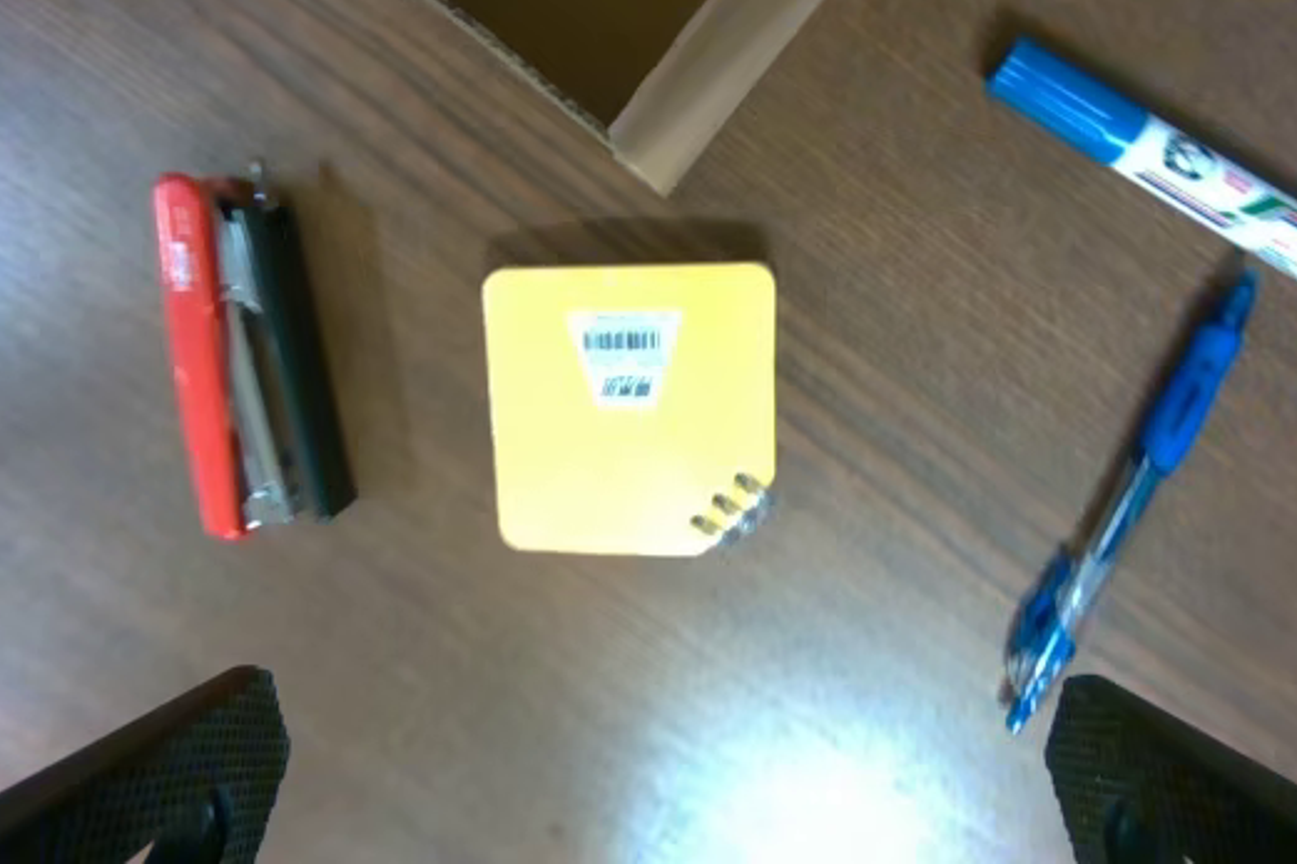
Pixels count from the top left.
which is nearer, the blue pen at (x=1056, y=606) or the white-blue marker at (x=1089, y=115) The white-blue marker
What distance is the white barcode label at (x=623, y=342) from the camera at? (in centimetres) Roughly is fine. 22 cm
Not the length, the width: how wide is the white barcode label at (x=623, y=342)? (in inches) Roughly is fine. 1 in
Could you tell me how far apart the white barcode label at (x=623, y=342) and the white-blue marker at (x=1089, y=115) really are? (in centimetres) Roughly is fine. 13 cm
